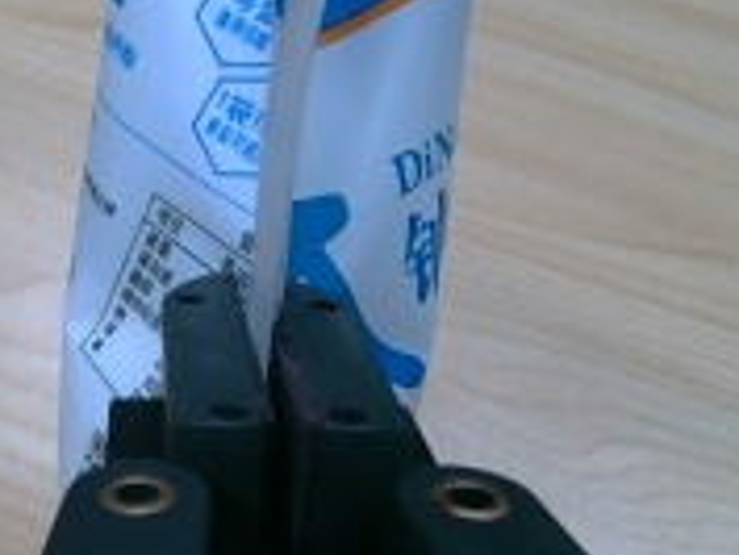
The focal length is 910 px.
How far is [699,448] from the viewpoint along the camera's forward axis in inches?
9.52

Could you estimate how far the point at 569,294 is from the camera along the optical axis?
264 mm

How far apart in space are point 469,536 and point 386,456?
0.45 inches

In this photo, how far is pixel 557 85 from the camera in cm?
31.2

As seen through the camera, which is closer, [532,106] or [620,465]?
[620,465]

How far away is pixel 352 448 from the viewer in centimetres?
7.9

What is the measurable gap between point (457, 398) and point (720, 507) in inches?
2.53

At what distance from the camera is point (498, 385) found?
0.245 m

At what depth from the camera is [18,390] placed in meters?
0.224

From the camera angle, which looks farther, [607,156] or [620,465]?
[607,156]

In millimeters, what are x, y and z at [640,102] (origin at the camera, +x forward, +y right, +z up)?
(311, 82, 55)

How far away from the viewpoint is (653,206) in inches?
11.28

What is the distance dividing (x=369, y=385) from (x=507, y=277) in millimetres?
182

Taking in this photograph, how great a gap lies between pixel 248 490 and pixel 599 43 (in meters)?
0.278

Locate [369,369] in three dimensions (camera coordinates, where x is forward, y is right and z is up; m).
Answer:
(0.090, 0.000, -0.009)

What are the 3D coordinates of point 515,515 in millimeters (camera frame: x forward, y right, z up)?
(74, 11, -19)

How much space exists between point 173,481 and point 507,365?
0.604 ft

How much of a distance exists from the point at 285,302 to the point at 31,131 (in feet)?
0.658

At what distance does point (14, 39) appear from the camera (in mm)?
299

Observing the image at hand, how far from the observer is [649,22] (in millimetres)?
334
